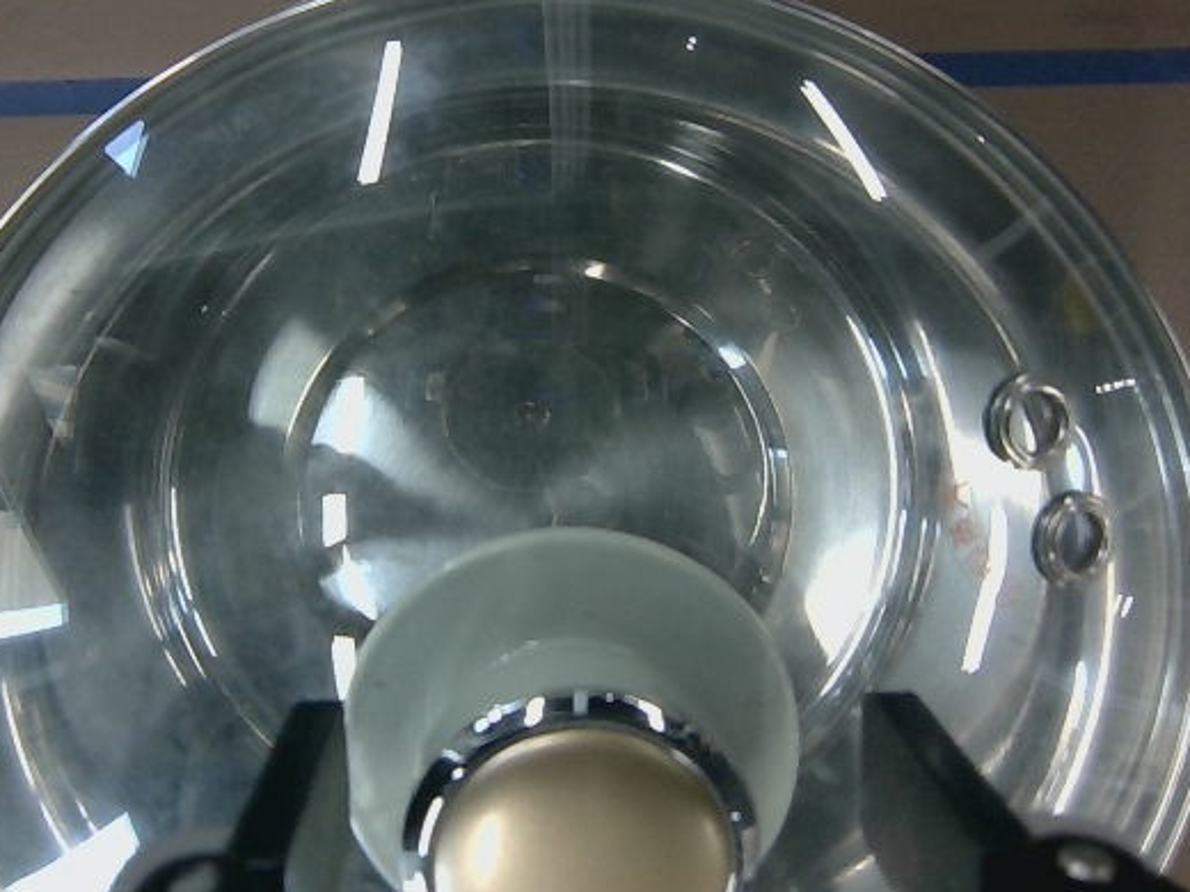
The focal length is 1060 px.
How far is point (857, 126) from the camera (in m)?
0.185
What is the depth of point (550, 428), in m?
0.253
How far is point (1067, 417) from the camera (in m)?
0.194
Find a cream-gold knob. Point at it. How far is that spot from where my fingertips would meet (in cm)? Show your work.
Where the fingertips would meet: at (600, 735), depth ≈ 16.0 cm
Cream-gold knob: at (584, 808), depth ≈ 13.1 cm
Ahead = object depth − fingertip depth = 13.1 − 16.0 = -2.9 cm
Right of the fingertips ≈ -0.4 cm
Down from the fingertips ≈ -0.2 cm
Distance = √(ahead² + right² + down²) = √((-2.9)² + (-0.4)² + (-0.2)²) = 2.9 cm
